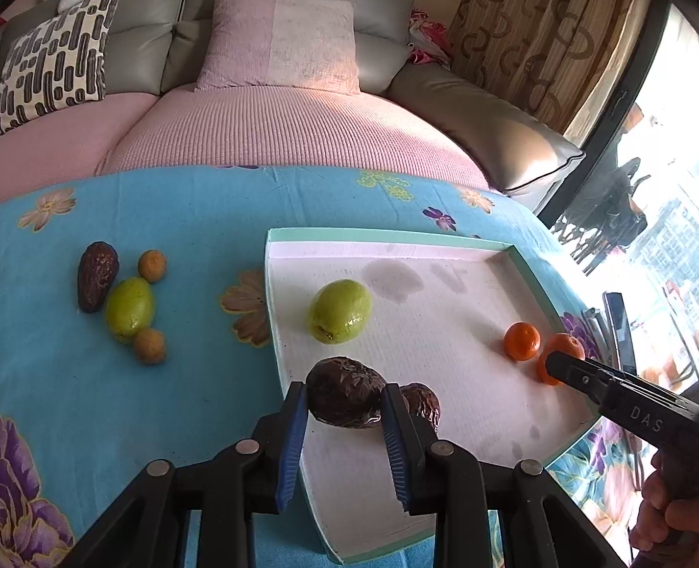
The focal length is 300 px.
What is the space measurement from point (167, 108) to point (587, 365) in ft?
2.330

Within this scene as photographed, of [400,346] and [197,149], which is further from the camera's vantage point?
[197,149]

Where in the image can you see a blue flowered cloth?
[42, 407]

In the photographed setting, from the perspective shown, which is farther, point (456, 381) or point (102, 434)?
point (456, 381)

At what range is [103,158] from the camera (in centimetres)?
34.6

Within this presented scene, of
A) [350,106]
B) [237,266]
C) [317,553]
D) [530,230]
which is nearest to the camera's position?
[317,553]

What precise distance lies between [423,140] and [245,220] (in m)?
0.445

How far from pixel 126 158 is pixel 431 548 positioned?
56.0 centimetres

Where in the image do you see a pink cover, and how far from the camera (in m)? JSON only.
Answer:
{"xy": [277, 123], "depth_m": 0.432}

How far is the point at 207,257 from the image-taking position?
0.236 meters

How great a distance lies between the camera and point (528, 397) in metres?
0.229

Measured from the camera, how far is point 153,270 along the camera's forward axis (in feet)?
0.643

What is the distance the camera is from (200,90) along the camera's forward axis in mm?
523

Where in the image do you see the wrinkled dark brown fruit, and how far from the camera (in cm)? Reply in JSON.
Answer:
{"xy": [346, 398], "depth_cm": 11.2}

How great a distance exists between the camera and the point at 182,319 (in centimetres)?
19.3

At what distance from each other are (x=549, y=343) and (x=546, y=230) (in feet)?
1.342

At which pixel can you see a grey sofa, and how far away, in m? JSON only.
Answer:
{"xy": [492, 108], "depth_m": 0.618}

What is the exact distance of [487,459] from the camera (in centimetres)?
18.2

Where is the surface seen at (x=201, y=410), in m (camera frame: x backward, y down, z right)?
(-0.156, 0.076, -0.091)

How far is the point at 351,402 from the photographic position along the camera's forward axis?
11.2 cm

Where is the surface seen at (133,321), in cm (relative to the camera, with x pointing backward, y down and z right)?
(-15.8, 2.2, -14.1)
